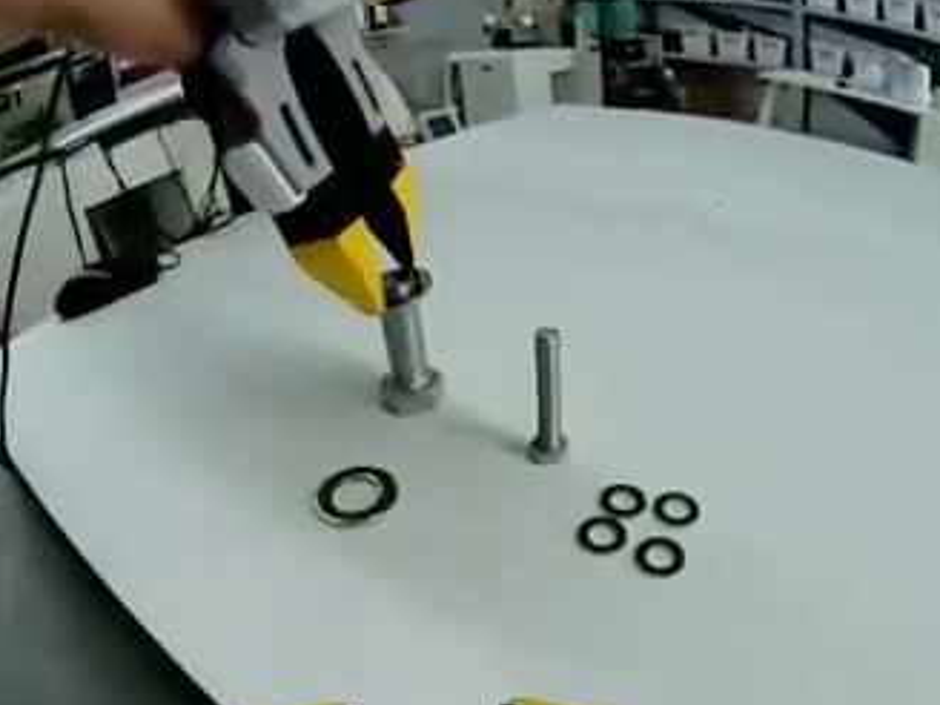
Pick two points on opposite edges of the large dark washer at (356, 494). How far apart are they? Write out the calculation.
Physical span ≈ 3.7 cm
Edge pixels: (316, 508), (398, 481)
Span in the image = √((398 − 316)² + (508 − 481)²) = 86 px
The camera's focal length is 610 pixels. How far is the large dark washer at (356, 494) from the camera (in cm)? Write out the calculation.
Distance = focal length × physical span / span in the image = 610 × 3.7 / 86 = 26.2 cm
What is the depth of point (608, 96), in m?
3.511
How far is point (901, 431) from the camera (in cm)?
22.5
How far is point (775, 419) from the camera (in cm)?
25.0
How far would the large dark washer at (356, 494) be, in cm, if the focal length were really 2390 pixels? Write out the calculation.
Distance = focal length × physical span / span in the image = 2390 × 3.7 / 86 = 102.8 cm
